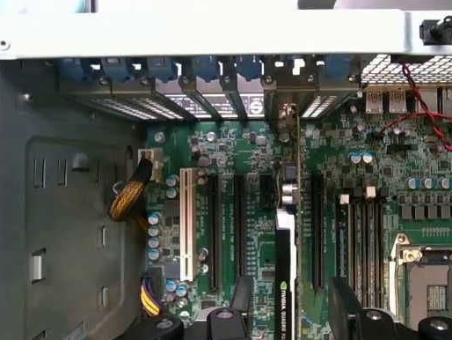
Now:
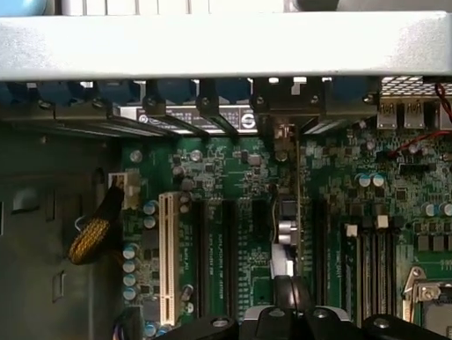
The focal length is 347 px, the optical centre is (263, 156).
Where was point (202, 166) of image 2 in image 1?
[216, 146]
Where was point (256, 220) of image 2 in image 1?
[262, 192]
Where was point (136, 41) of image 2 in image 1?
[186, 30]
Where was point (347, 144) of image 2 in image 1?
[341, 127]
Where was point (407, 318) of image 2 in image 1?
[393, 278]
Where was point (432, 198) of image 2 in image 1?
[414, 174]
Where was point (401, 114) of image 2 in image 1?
[386, 100]
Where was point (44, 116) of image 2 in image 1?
[103, 91]
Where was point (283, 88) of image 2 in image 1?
[286, 69]
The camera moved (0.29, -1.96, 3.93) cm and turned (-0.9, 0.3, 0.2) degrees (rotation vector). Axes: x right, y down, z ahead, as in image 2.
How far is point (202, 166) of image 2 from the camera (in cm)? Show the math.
Same point in image 1: (216, 146)
Lens distortion: small
Without the rotation = (216, 146) rotated by (0.9, -0.3, -0.2) degrees = (214, 141)
Shift in y = 141 - 166 = -25 px
Pixels from centre = 141 - 156 = -15 px
Depth = (focal length * move down - pixels from centre * move ahead) / shift = (347 * (-1.96) - (-15) * 3.93) / (-25) = (-680.12 - (-58.95)) / (-25) = -621.17 / (-25) = 24.8 cm
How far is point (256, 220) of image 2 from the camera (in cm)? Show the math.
Same point in image 1: (262, 192)
Lens distortion: small
Without the rotation = (262, 192) rotated by (0.9, -0.3, -0.2) degrees = (260, 187)
Shift in y = 187 - 220 = -33 px
Pixels from centre = 187 - 156 = 31 px
Depth = (focal length * move down - pixels from centre * move ahead) / shift = (347 * (-1.96) - 31 * 3.93) / (-33) = (-680.12 - 121.83) / (-33) = -801.95 / (-33) = 24.3 cm
